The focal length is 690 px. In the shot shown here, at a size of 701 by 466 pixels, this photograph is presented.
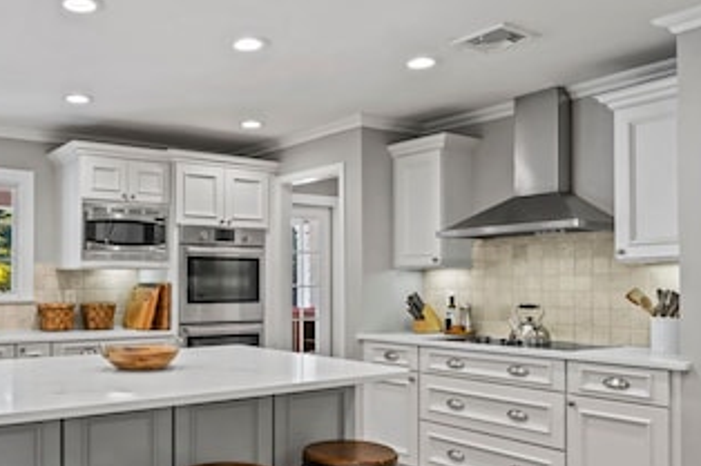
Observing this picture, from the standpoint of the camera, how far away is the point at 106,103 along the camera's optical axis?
440cm

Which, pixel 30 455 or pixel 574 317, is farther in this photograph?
pixel 574 317

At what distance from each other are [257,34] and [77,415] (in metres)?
2.08

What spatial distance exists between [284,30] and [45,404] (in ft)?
6.92

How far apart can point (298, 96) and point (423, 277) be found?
1.76 metres

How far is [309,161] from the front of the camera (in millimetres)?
5477

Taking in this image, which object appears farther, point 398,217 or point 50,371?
point 398,217

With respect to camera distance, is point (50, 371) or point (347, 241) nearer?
point (50, 371)

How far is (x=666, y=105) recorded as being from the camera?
380 centimetres

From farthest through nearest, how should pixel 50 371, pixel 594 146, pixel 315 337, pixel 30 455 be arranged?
1. pixel 315 337
2. pixel 594 146
3. pixel 50 371
4. pixel 30 455

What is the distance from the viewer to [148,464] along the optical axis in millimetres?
2368

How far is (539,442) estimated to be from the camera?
12.7ft

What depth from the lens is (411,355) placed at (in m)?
4.56

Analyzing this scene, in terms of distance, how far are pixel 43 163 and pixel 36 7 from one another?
245cm

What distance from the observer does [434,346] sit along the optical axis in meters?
4.40

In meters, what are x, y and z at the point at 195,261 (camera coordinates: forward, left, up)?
(5.17, 1.19, -0.22)

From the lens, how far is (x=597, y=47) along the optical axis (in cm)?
383

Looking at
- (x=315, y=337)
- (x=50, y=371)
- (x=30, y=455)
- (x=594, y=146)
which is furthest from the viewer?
(x=315, y=337)

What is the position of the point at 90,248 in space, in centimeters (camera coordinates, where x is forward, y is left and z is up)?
(478, 188, -11)

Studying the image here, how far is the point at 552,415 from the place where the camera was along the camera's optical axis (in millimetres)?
3829

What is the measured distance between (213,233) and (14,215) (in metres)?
1.52

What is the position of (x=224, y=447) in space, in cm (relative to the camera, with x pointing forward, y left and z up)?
(259, 49, -83)

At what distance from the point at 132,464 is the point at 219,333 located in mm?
2917
